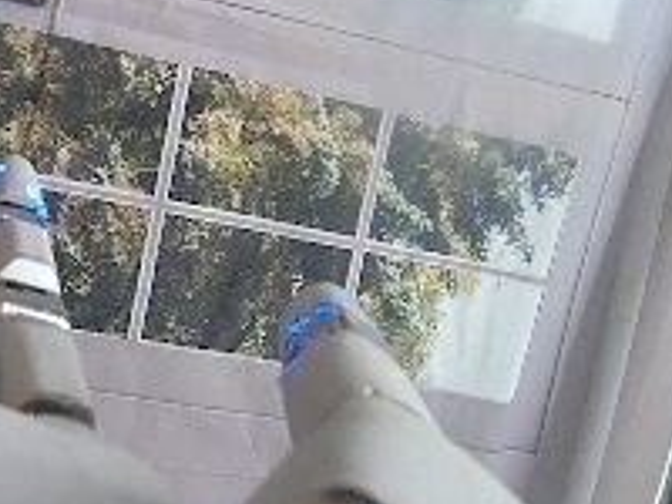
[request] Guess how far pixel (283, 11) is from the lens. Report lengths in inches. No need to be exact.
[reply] 27 in.
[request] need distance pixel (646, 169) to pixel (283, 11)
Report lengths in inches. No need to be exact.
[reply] 15 in.
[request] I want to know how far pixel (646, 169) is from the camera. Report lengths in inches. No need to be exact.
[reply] 34 in.
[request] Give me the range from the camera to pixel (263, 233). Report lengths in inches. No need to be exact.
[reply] 28 in.
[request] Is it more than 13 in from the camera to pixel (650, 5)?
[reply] Yes.
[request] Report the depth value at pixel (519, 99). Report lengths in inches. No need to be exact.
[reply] 31 in.
